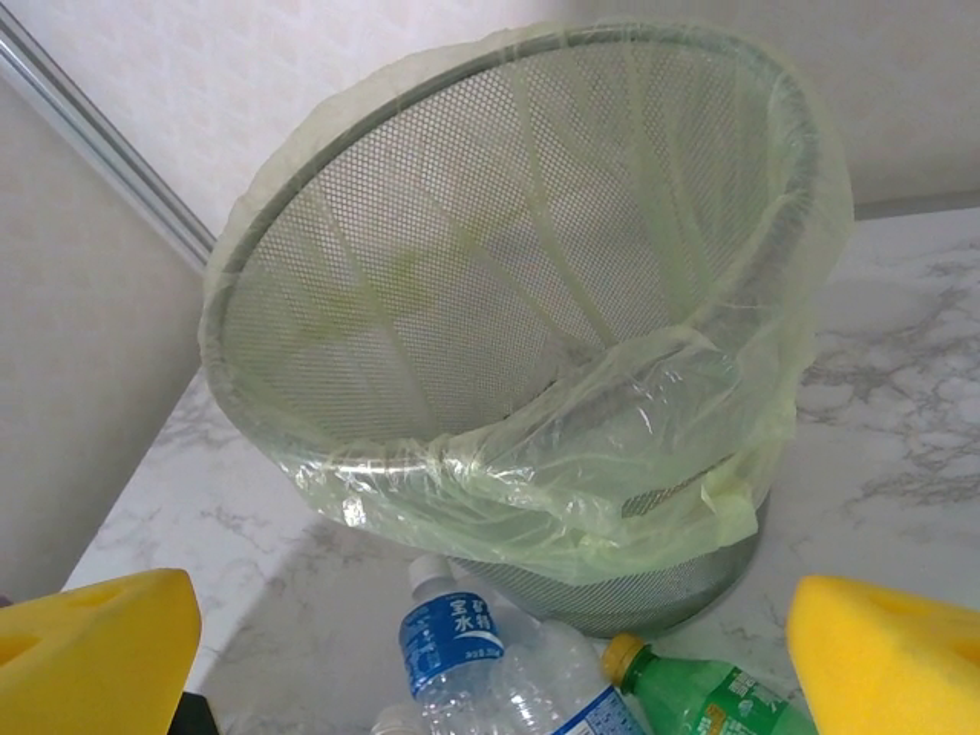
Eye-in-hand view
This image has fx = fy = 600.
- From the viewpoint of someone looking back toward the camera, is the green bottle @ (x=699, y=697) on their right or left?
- Left
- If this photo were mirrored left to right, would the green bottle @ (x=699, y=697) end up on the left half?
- Yes
